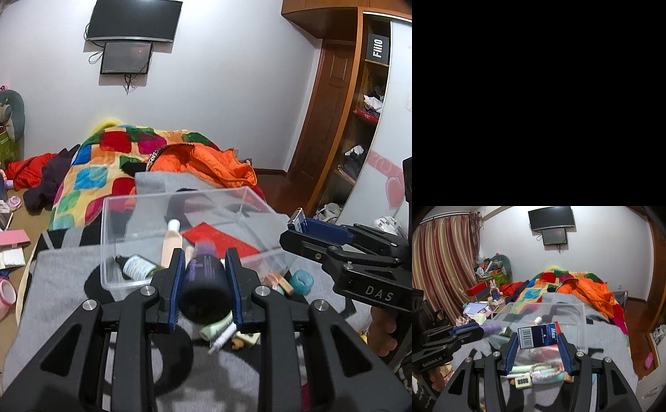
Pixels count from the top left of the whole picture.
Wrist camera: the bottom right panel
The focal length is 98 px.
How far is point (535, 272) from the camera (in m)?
1.787
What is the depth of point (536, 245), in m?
1.461
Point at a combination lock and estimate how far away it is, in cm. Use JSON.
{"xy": [523, 381], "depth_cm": 16.2}
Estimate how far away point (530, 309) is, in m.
0.329
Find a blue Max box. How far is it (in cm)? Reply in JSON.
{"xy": [537, 336], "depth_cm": 11.3}
